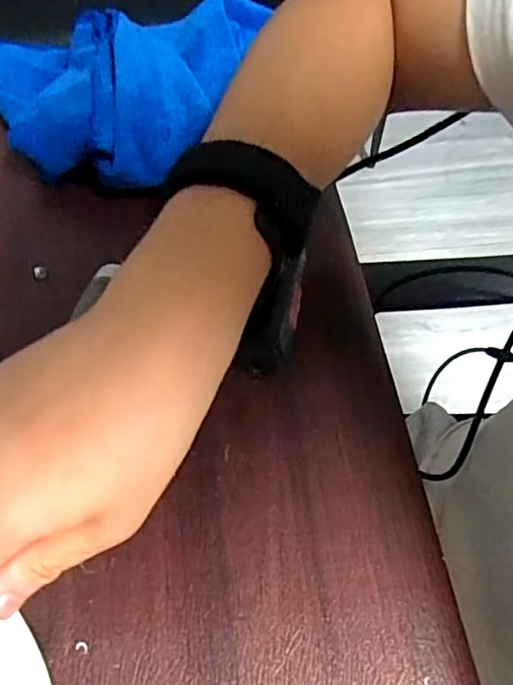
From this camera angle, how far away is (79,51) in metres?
0.46

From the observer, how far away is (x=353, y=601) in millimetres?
265

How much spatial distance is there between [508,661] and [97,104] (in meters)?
0.42

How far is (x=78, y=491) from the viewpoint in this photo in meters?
0.18

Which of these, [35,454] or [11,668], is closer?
[35,454]

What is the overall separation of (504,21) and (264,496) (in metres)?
0.23

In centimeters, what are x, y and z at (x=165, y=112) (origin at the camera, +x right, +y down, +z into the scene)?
(-6.1, -14.6, 39.7)

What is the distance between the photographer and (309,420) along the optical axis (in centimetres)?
31.7

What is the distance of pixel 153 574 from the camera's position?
0.27 metres

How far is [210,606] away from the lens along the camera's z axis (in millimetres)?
262

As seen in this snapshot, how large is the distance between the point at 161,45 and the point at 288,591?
1.226 ft

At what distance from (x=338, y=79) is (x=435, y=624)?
0.809 ft

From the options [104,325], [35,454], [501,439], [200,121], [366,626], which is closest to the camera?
[35,454]

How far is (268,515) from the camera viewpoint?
0.29 meters

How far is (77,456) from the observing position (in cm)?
18.1

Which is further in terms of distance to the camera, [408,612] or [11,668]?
[408,612]

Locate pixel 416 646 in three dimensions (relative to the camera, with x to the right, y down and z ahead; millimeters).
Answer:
(71, 137, 254)

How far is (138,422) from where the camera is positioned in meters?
0.19

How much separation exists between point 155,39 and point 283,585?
1.247 feet

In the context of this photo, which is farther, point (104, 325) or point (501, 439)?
point (501, 439)

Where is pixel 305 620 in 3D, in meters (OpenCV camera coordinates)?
(0.022, 0.129, 0.260)

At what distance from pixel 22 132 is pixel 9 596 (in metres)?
0.31

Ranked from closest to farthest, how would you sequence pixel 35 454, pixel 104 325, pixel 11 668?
1. pixel 35 454
2. pixel 104 325
3. pixel 11 668
